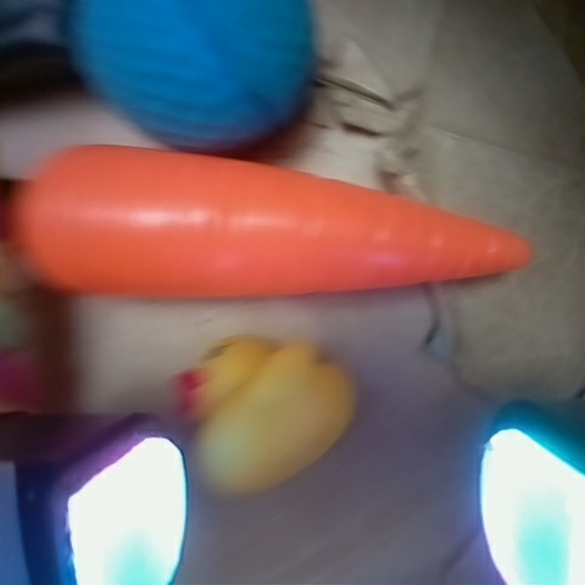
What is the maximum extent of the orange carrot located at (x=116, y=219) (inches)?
3.8 inches.
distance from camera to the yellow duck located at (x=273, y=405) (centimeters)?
Looks like 7.7 centimeters.
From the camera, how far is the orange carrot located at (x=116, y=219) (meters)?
It's about 0.068 meters away.
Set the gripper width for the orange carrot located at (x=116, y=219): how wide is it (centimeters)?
Around 2.3 centimeters across.
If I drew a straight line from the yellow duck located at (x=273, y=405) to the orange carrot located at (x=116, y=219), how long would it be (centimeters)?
approx 4.4 centimeters
